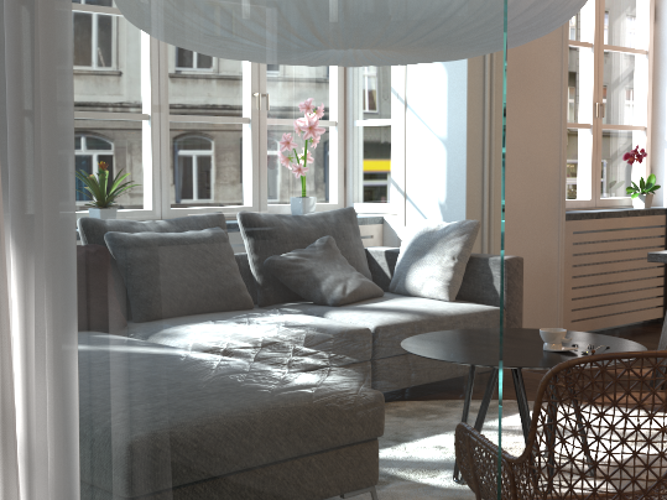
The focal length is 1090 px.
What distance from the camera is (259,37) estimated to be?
79.6 inches

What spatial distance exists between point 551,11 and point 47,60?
1.50 metres

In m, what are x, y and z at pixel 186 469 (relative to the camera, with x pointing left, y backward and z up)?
(0.31, -2.26, -0.46)

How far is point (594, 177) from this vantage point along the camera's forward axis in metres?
7.41

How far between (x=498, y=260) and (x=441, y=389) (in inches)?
9.4

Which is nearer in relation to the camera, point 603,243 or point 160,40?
point 160,40

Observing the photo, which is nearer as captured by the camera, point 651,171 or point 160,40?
point 160,40

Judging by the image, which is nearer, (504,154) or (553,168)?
(504,154)

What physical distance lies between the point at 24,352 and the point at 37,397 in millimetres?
177

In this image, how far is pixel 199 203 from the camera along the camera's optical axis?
2179mm

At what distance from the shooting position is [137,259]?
2.35m

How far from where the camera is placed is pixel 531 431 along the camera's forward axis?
7.82 ft

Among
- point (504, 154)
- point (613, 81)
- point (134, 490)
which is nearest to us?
point (504, 154)

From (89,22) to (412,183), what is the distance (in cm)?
102

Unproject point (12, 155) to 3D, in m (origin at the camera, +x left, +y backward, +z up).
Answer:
(0.73, -2.47, 0.22)

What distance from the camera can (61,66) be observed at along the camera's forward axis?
7.68ft

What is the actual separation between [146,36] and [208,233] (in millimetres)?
450

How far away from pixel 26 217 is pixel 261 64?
0.77 m

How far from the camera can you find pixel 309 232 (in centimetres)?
195

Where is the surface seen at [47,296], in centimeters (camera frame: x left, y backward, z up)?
(62, -235, -10)

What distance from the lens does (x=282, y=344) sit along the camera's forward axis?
202cm

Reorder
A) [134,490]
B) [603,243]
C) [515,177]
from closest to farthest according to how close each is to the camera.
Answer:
[134,490] < [515,177] < [603,243]

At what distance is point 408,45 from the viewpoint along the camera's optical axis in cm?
176
